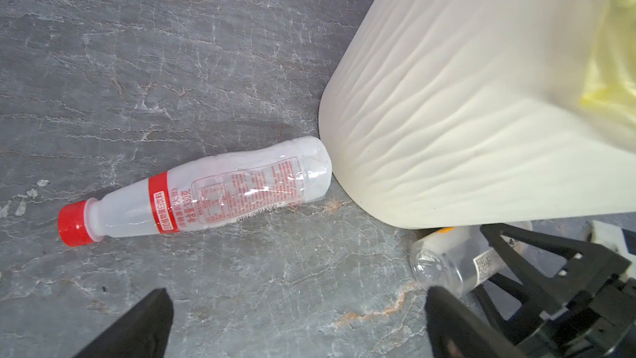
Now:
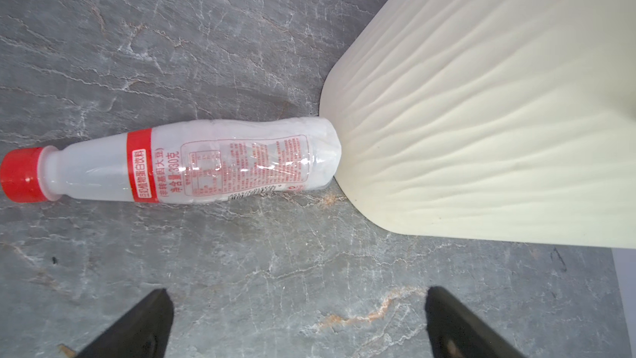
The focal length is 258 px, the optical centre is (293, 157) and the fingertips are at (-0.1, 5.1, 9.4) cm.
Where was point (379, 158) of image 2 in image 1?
[371, 161]
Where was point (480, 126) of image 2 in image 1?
[442, 122]
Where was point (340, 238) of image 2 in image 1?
[348, 240]
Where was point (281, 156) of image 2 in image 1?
[277, 178]
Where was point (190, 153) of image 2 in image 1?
[200, 188]
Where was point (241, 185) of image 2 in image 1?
[246, 209]
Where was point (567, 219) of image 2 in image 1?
[532, 193]
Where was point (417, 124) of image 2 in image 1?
[395, 126]
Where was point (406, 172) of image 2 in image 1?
[394, 170]
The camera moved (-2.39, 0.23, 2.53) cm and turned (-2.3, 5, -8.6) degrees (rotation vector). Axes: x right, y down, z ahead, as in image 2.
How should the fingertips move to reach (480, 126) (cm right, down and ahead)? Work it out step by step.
In image 1: (442, 122)
Lens distortion: small
With the camera's turn undone = (442, 122) rotated by (2.3, -5, 8.6) degrees = (418, 133)
Shift in x = 418 − 480 = -62 px
Pixels from centre = 418 − 293 = 125 px
Depth = (focal length × move right − pixels from centre × move ahead) ÷ shift = (258 × (-2.39) − 125 × 2.53) ÷ (-62) = (-616.62 − 316.25) ÷ (-62) = -932.87 ÷ (-62) = 15.0 cm
Right of the camera = (x − centre x) × depth ÷ focal length = (480 − 293) × 15.0 ÷ 258 = 10.9 cm
Down from the camera = (y − centre y) × depth ÷ focal length = (126 − 157) × 15.0 ÷ 258 = -1.8 cm
Offset = (right, down, depth) − fingertips = (10.9, -1.8, 15.0) − (-0.1, 5.1, 9.4) = (11.0, -6.9, 5.6) cm
Between the fingers? no
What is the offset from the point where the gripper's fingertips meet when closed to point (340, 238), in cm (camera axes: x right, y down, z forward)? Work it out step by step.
In image 1: (348, 240)
Lens distortion: small
With the camera's turn undone = (348, 240) rotated by (2.3, -5, 8.6) degrees = (313, 233)
Shift in x = 313 − 340 = -27 px
Pixels from centre = 313 − 293 = 20 px
Depth = (focal length × move right − pixels from centre × move ahead) ÷ shift = (258 × (-2.39) − 20 × 2.53) ÷ (-27) = (-616.62 − 50.6) ÷ (-27) = -667.22 ÷ (-27) = 24.7 cm
Right of the camera ≈ 4.5 cm
Down from the camera ≈ 7.2 cm
Offset = (right, down, depth) − fingertips = (4.5, 7.2, 24.7) − (-0.1, 5.1, 9.4) = (4.6, 2.1, 15.3) cm
Between the fingers? no
